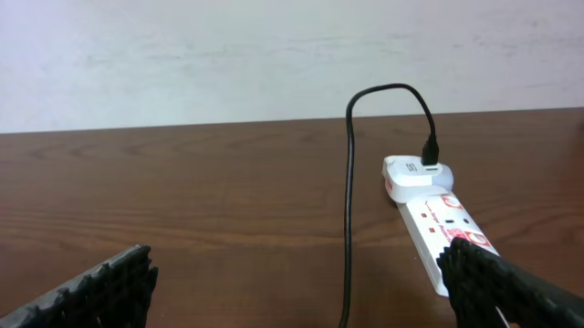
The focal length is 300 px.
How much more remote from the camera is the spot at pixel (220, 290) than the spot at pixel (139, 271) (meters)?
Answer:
0.192 m.
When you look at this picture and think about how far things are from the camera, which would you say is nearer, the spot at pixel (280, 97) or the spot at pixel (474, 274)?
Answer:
The spot at pixel (474, 274).
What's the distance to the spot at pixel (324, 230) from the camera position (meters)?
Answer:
0.337 m.
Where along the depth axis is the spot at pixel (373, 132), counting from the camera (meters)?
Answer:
0.537 m.
